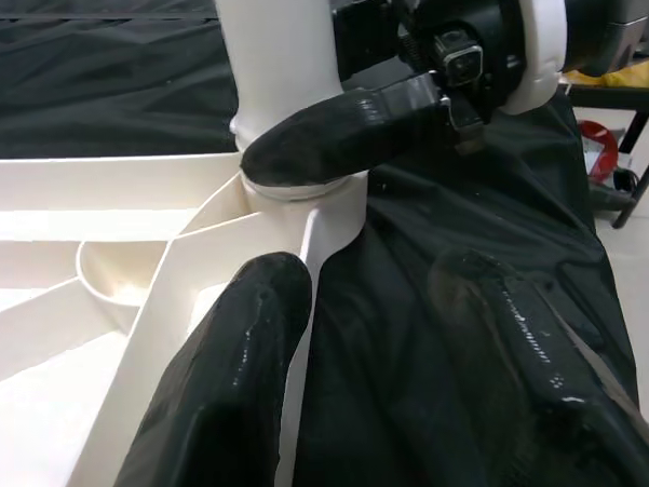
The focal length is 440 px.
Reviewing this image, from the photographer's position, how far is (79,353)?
19.2cm

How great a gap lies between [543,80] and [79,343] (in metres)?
0.213

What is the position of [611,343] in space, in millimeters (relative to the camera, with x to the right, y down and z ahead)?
(113, 39, 167)

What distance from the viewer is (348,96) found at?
5.13 inches

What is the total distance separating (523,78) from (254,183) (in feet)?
0.329

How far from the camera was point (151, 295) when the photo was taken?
16.8cm

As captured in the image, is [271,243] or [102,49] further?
[102,49]

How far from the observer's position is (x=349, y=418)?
5.98 inches

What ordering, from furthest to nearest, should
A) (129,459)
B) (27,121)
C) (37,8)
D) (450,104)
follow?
(37,8) → (27,121) → (450,104) → (129,459)

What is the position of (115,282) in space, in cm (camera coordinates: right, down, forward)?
(-10.0, 1.8, 20.7)

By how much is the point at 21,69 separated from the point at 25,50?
34mm

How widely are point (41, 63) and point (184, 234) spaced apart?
0.293m

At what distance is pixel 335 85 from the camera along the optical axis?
0.511ft

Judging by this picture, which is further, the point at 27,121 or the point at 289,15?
the point at 27,121

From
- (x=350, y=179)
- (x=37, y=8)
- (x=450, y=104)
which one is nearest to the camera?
(x=450, y=104)

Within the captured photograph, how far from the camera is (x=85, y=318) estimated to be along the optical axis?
0.629ft

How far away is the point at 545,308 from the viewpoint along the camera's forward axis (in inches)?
2.68

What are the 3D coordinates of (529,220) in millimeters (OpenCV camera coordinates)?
(100, -11, 208)

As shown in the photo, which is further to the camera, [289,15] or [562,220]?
[562,220]

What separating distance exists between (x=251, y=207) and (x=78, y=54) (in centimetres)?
29.0

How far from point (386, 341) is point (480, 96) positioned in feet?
0.315

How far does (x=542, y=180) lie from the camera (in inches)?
8.67

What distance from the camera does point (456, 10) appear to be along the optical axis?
0.427 feet
